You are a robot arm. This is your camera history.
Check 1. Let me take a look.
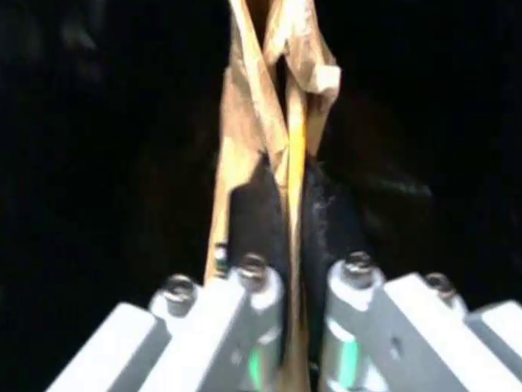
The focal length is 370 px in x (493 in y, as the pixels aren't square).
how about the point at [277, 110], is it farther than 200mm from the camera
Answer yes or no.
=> No.
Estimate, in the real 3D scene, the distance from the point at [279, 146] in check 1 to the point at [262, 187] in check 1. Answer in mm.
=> 12mm.
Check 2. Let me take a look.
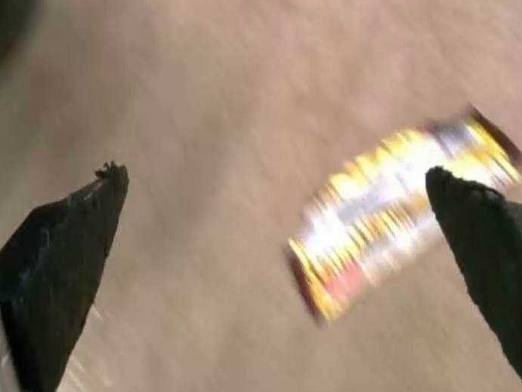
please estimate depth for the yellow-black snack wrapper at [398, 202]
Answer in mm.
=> 312mm.
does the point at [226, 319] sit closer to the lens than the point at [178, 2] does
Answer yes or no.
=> Yes.
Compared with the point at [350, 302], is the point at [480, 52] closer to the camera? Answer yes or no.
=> No.
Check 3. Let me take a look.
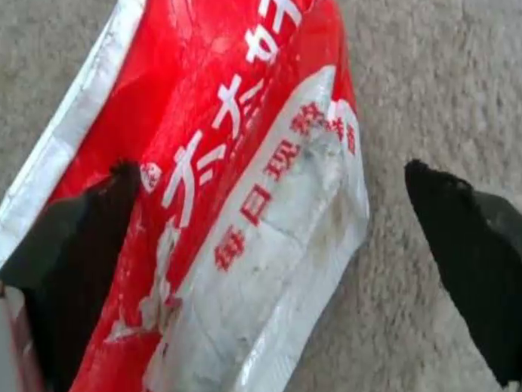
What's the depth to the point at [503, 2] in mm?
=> 138mm.
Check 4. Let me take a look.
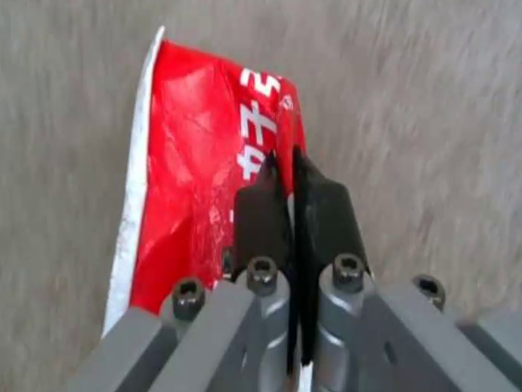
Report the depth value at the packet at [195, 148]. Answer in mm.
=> 138mm.
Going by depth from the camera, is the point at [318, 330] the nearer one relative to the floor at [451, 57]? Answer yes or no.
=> Yes.
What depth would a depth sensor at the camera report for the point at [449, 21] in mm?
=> 186mm.
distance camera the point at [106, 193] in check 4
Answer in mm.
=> 149mm.
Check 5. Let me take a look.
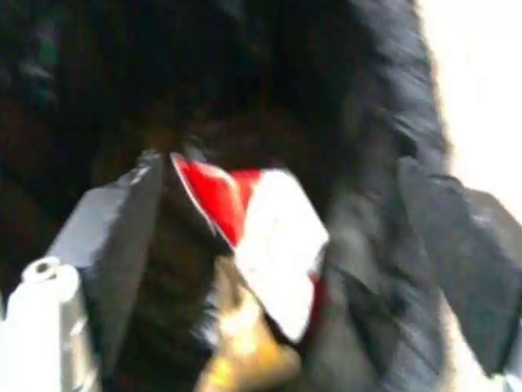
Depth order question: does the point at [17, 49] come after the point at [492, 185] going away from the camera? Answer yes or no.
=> No.
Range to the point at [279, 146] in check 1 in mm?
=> 120mm.
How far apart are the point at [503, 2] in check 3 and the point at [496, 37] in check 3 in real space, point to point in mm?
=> 11mm.
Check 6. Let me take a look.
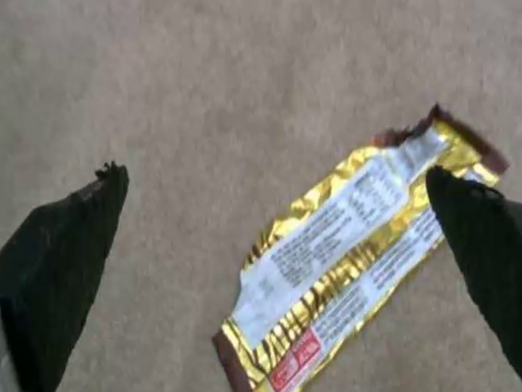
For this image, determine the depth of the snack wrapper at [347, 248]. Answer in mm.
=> 222mm.
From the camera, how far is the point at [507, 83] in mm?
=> 291mm.
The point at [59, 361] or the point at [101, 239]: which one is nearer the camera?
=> The point at [59, 361].
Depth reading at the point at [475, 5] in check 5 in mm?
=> 637mm.
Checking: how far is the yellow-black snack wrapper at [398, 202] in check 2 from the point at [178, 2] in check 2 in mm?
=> 295mm.
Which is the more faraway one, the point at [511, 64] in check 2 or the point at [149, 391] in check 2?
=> The point at [511, 64] in check 2.
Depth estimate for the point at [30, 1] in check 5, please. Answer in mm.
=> 201mm.
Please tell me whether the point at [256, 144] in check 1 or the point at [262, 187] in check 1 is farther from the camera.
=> The point at [256, 144] in check 1.
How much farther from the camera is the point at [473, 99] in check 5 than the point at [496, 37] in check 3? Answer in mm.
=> 385mm.
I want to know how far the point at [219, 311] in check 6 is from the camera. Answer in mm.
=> 211mm.
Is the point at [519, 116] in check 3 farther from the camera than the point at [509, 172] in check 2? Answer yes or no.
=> No.
